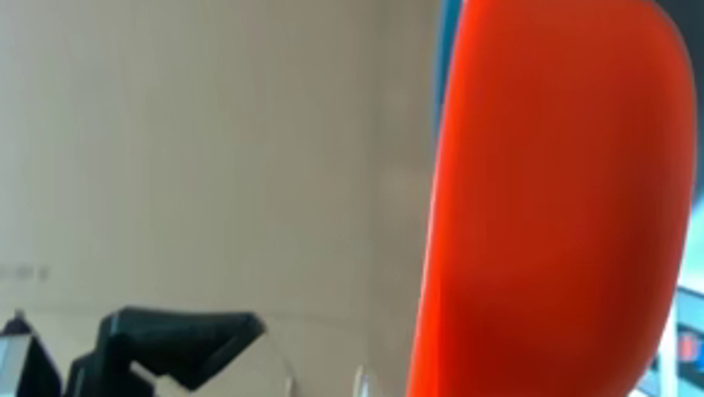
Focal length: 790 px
How much distance lies between pixel (393,13) and pixel (356,8), point to point?
A: 3.3 in
B: 1.9 in
Answer:
B
Depth reading at pixel (356,8)?
A: 41.0 in
B: 78.1 in
Answer:
A
Tell me the distance from the camera to pixel (393,13).
A: 77.4 in
B: 41.1 in
Answer:
B
